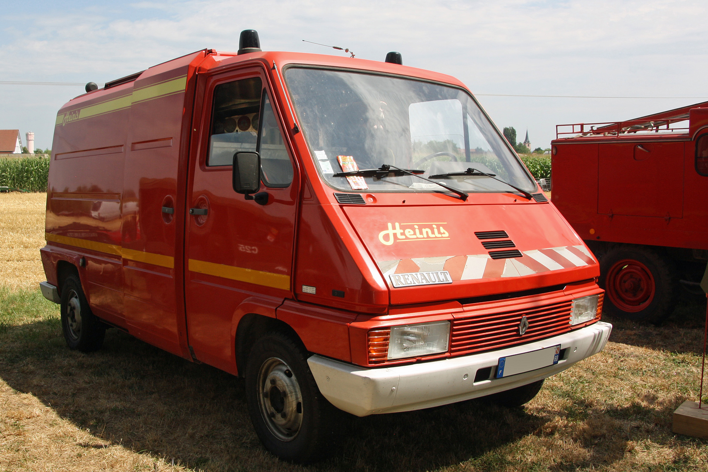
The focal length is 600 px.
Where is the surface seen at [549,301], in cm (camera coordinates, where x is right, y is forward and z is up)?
(116, 358, -39)

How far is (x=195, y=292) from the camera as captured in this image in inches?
167

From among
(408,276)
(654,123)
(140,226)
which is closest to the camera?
(408,276)

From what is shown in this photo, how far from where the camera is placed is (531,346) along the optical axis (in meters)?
3.45

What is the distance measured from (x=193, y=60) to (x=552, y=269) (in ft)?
9.50

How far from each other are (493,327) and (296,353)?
110 centimetres

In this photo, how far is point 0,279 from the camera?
10.0 meters

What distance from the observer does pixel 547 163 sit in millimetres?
38094

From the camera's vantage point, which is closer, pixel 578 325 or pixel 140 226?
pixel 578 325

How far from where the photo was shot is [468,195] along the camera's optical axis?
3.85 meters

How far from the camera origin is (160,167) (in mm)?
4559

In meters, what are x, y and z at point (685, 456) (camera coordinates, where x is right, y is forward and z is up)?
(2.06, 3.76, -1.38)

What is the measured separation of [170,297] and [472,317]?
2.34 m

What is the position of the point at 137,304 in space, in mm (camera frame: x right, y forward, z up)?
(-1767, 4918, -558)

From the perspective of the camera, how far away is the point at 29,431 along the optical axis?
4270 millimetres

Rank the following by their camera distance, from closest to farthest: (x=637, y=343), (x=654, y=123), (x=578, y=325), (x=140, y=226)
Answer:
(x=578, y=325) < (x=140, y=226) < (x=637, y=343) < (x=654, y=123)

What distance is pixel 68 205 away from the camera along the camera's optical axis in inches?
243

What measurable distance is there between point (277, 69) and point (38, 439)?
296 centimetres

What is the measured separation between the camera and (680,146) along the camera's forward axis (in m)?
6.77

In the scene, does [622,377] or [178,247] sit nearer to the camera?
[178,247]

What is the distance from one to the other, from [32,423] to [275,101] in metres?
2.99

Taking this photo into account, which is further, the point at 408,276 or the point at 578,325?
the point at 578,325

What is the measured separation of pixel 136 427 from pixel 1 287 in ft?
20.4
